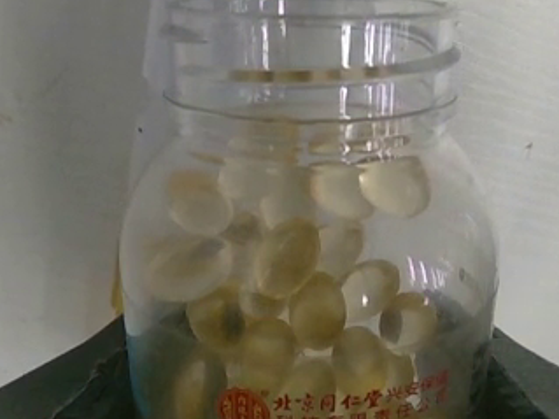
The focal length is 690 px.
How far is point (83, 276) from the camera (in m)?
0.177
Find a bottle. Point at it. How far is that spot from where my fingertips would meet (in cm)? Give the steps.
Where the fingertips would meet: at (309, 299), depth ≈ 14.9 cm
Bottle: at (311, 277), depth ≈ 7.6 cm
Forward = object depth - fingertip depth = 7.6 - 14.9 = -7.3 cm
Right of the fingertips ≈ 0.0 cm
Down from the fingertips ≈ -1.1 cm
Total distance = √(forward² + right² + down²) = √((-7.3)² + 0.0² + (-1.1)²) = 7.4 cm
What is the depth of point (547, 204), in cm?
17.3
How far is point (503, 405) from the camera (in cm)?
8.6
